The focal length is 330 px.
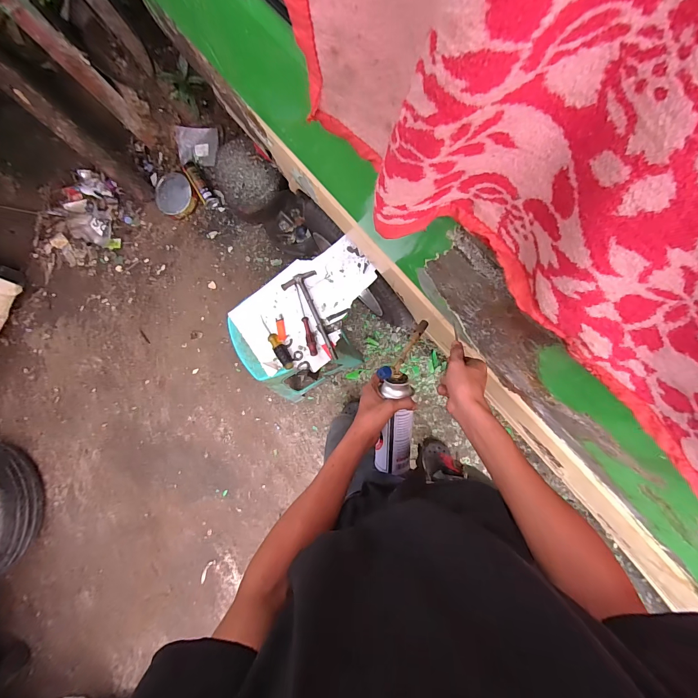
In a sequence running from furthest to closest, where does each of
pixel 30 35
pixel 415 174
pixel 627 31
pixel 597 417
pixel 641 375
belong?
pixel 30 35
pixel 597 417
pixel 641 375
pixel 415 174
pixel 627 31

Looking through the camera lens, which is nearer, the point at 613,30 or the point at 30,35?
the point at 613,30

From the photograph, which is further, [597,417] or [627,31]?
[597,417]

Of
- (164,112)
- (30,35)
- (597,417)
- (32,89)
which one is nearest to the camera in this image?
(597,417)

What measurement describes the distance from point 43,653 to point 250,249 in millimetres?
1890

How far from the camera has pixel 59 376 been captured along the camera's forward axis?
4.936 feet

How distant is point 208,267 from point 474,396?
1.36m

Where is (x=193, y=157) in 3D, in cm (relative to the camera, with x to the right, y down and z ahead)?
(-67.6, -83.3, 145.3)

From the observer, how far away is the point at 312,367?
896 mm

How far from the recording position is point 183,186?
145.1cm

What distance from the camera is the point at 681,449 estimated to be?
342mm

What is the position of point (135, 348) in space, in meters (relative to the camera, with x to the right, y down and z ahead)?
(-0.956, -0.004, 1.492)

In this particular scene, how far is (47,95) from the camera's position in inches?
47.96

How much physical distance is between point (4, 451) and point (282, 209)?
5.127 feet

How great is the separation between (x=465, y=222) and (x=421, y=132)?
0.14 m

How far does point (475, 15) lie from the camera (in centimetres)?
16.6

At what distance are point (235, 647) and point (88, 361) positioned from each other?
64.32 inches

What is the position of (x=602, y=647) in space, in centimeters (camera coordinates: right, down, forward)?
(16.4, 19.3, 21.5)

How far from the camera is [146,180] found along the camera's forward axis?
4.845 ft

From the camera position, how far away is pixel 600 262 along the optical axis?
0.26 meters

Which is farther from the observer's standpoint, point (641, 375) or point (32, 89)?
point (32, 89)

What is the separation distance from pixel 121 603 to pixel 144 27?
2.18 meters

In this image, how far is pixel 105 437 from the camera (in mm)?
1460
